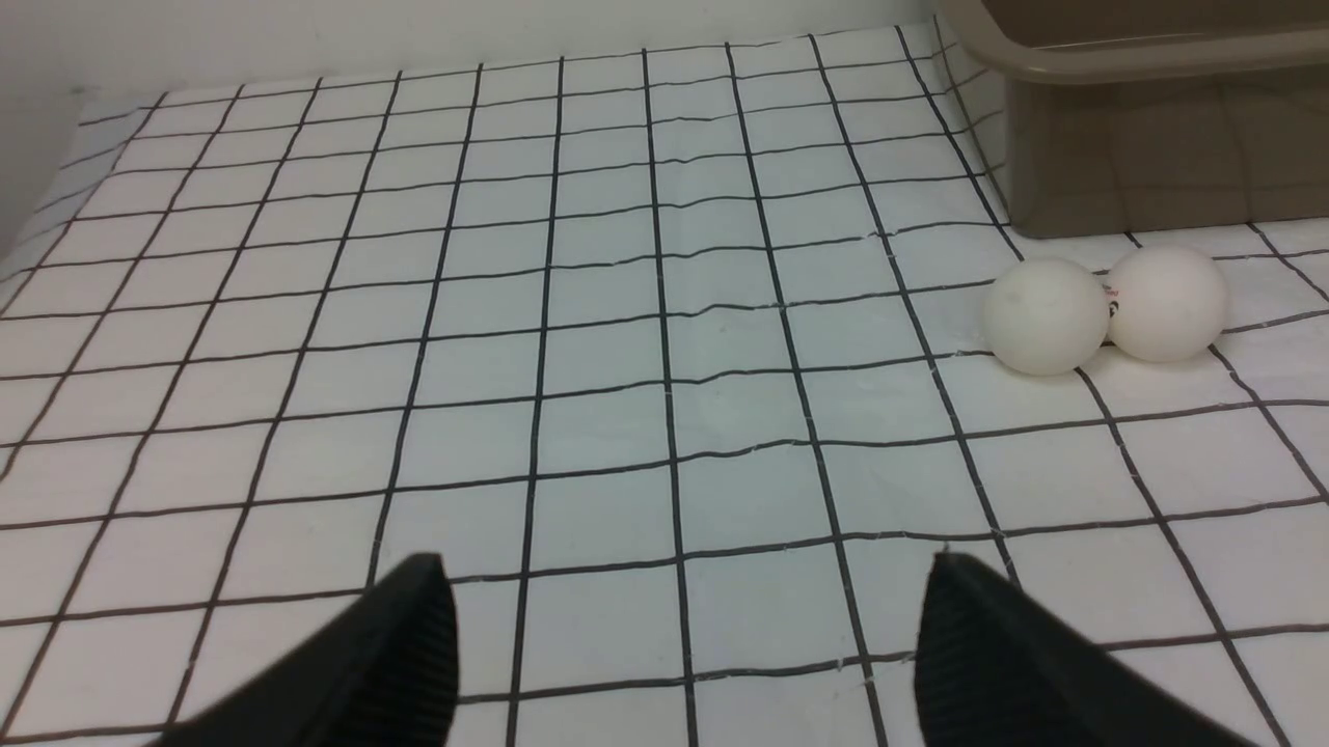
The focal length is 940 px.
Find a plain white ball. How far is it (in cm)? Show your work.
Location: (1045, 307)
Edges: (1046, 258), (1046, 375)
Size in pixels = 375 − 258 = 117 px
Physical size ≈ 3.9 cm
Distance from the camera = focal length × physical size ÷ size in pixels = 940 × 3.9 ÷ 117 = 31.3 cm
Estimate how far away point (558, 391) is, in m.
0.341
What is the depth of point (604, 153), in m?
0.467
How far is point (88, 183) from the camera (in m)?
0.487
